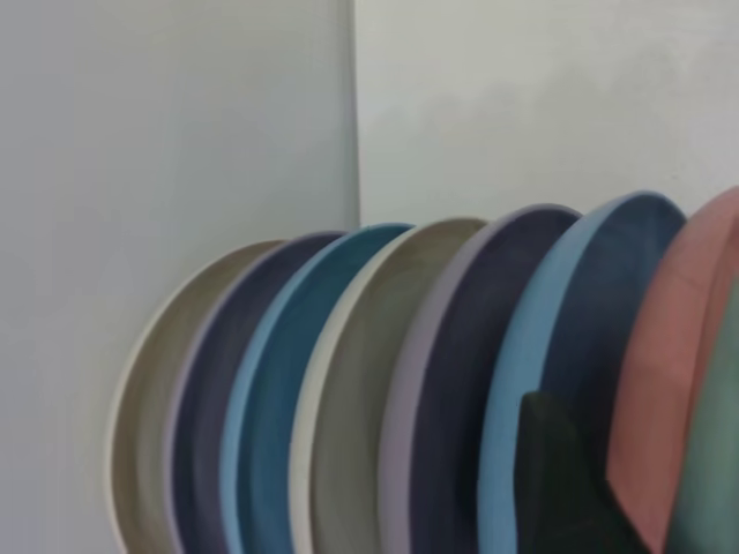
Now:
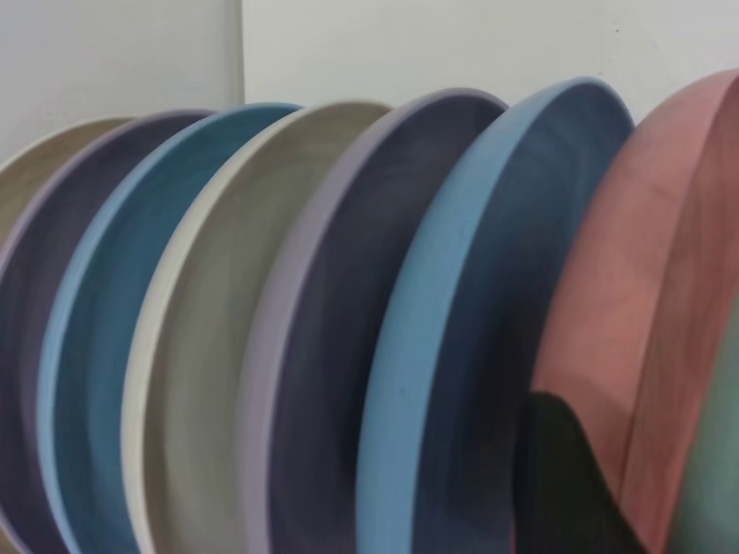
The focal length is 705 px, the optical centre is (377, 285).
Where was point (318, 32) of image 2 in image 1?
[424, 150]
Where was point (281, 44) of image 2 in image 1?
[392, 160]
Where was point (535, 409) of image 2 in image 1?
on the gripper
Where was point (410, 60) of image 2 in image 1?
[505, 170]
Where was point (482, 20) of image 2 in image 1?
[567, 135]
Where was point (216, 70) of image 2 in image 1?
[337, 184]
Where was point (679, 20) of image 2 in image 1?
out of view
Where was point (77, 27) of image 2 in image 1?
[230, 157]
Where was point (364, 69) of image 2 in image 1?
[464, 179]
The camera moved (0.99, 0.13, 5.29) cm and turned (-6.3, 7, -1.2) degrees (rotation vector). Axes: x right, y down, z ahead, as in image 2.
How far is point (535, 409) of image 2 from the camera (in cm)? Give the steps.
In image 1: it moves with the camera, so can't triangulate
Estimated depth ≈ 11.6 cm
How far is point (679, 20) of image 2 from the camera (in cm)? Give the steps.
In image 1: out of view, so can't triangulate
Estimated depth ≈ 29.6 cm
